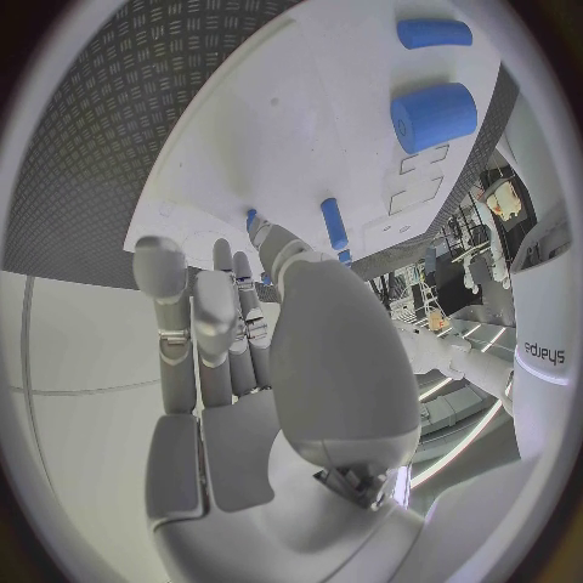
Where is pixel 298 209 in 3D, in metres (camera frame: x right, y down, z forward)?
(0.013, -0.071, 0.169)

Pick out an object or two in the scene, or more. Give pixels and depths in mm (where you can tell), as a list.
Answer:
- peg (333,221): 142 mm
- thick cylinder (434,115)

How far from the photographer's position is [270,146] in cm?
10.0

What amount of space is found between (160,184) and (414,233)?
0.429 metres

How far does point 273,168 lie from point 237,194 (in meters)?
0.039

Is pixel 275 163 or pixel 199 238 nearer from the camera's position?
pixel 275 163

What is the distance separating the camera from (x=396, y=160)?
11.3cm

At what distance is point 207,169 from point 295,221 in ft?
0.366

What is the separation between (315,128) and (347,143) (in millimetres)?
32

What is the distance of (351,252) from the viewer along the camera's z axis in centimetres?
30.8

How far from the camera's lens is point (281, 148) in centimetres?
10.3

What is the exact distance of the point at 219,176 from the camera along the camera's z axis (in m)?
0.112

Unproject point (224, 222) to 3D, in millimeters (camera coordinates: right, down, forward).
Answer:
(-66, -58, 162)

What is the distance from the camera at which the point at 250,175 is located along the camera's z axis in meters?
0.119

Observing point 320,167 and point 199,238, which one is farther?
point 199,238

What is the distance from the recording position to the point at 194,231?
16.0 centimetres

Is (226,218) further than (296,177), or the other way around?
(226,218)

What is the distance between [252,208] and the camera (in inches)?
6.01
